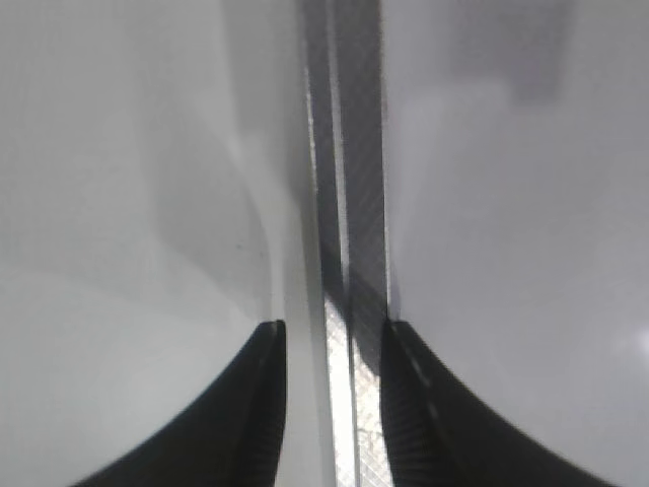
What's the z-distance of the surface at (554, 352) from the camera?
roughly 5.3 inches
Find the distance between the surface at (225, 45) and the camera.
roughly 4.2 inches
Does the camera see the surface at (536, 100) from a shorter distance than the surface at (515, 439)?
no
